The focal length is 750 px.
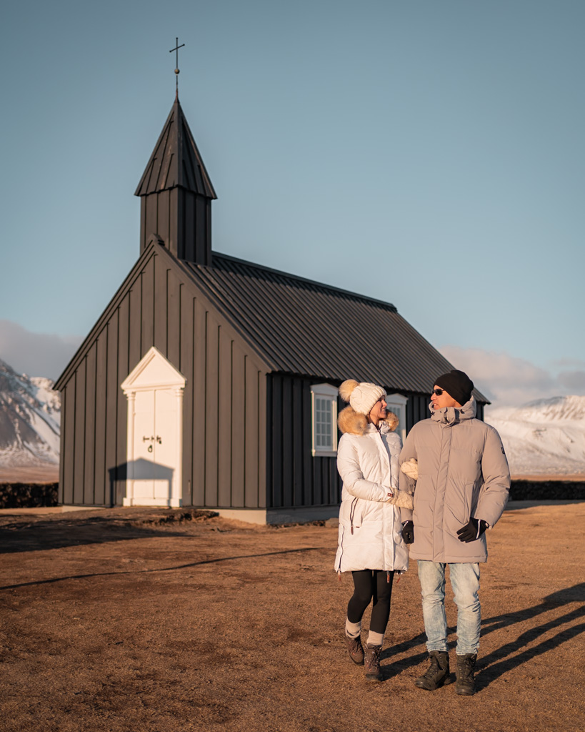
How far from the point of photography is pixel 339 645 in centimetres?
581

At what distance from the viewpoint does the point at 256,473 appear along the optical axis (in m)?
15.6

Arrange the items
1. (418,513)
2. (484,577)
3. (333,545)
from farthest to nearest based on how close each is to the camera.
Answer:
(333,545) → (484,577) → (418,513)

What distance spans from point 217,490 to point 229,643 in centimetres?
1022

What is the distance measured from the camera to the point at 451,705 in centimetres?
447

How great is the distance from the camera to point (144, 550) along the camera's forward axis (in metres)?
11.2

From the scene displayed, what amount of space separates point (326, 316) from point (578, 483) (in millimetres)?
16432

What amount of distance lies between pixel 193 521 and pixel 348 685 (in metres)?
11.0

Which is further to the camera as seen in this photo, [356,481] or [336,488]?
[336,488]

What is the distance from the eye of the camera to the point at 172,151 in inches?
744

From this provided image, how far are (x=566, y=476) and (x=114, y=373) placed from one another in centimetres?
6560

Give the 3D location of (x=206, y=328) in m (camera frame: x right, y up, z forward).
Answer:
(-1.91, 0.84, 16.67)

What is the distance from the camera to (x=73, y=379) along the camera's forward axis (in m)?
19.5

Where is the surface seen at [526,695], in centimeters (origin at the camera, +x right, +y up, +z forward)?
(144, -203, 462)

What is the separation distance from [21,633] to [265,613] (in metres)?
2.13

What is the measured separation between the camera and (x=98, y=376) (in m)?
18.8

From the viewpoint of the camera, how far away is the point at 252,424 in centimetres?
1570

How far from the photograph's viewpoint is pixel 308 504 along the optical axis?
16.5m

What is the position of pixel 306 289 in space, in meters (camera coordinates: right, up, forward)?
(0.42, 2.26, 22.02)

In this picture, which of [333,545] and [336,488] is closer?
[333,545]

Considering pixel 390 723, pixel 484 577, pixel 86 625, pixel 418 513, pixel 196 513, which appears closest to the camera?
pixel 390 723

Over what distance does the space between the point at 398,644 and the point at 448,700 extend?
1.36m

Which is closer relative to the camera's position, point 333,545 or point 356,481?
point 356,481
